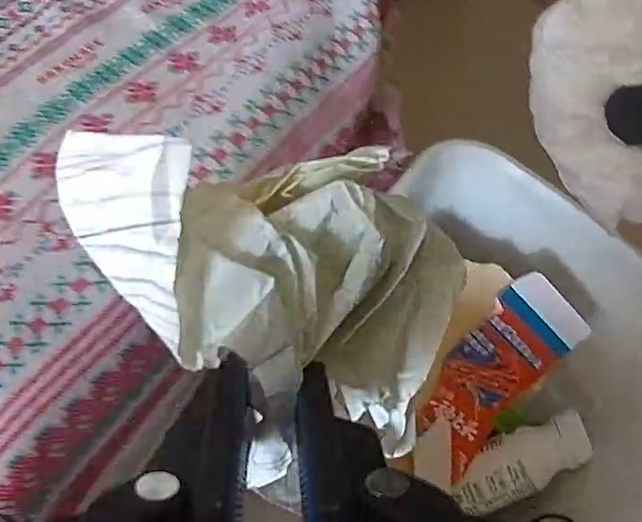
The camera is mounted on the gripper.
the point at x=583, y=241 z-depth (inches): 12.6
which farther the point at x=137, y=202 or the point at x=540, y=1: point at x=540, y=1
the point at x=309, y=341 camera range (inches): 4.6
